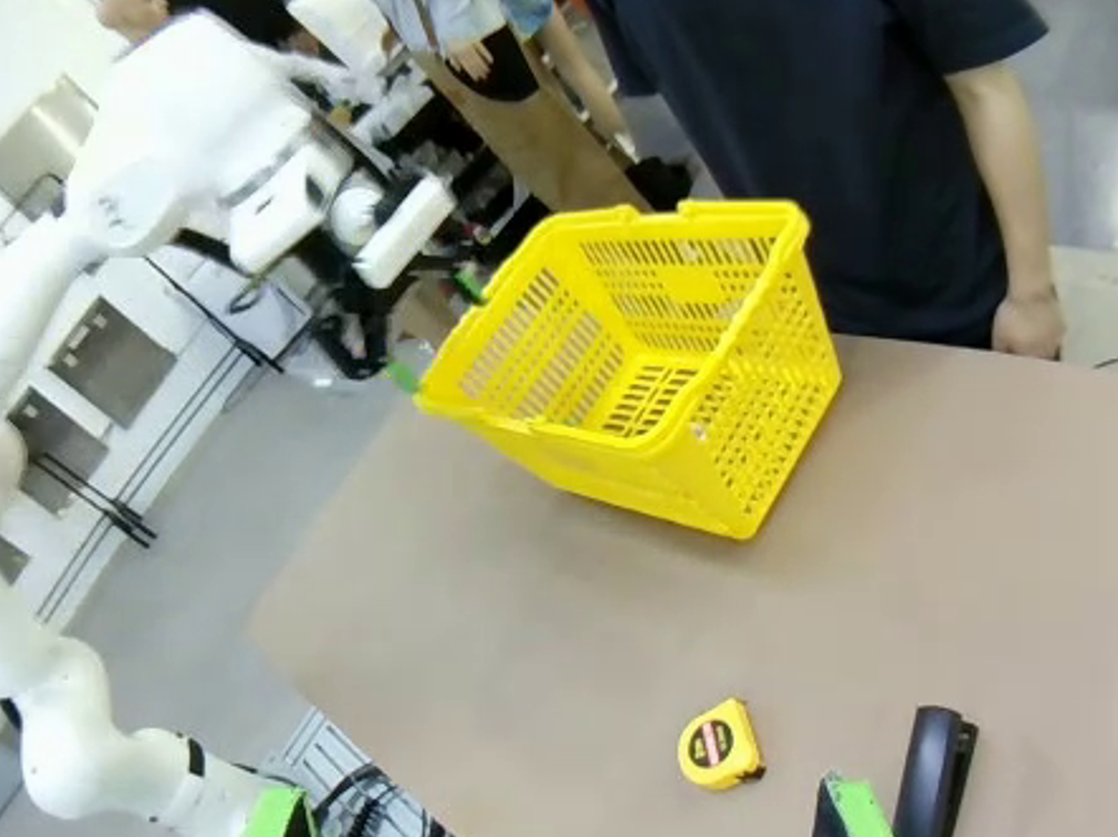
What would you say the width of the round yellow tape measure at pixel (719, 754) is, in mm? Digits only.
61
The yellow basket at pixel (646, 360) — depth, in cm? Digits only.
99.9
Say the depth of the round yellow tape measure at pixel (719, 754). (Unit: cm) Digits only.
66.2
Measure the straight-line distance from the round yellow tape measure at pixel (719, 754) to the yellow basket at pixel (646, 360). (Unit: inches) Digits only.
19.2
